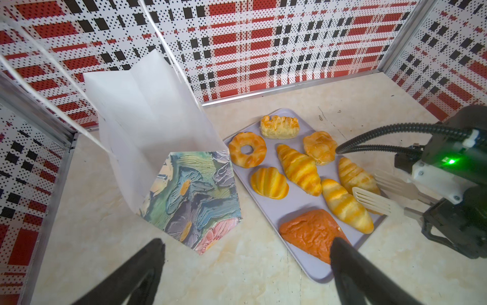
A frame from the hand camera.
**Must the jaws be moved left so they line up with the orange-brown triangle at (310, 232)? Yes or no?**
No

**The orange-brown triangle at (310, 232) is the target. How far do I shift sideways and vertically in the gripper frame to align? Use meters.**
0.125 m right, 0.193 m down

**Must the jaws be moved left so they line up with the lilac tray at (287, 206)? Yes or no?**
No

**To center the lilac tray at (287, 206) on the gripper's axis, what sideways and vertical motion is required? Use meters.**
0.097 m right, 0.202 m down

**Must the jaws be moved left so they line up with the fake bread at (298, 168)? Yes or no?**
No

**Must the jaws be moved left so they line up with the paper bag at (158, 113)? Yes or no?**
Yes

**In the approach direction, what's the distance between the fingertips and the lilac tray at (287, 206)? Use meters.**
0.243 m

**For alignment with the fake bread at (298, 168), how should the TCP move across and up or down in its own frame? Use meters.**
0.126 m right, 0.130 m down

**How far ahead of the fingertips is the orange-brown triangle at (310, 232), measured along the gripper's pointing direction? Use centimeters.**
16.6 cm

